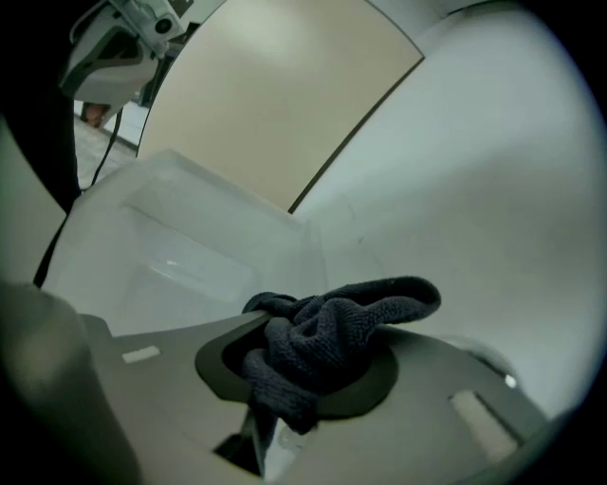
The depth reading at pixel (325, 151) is 59.0 centimeters.
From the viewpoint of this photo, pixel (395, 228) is 23.3 centimeters away.
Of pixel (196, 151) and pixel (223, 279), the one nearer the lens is pixel (223, 279).
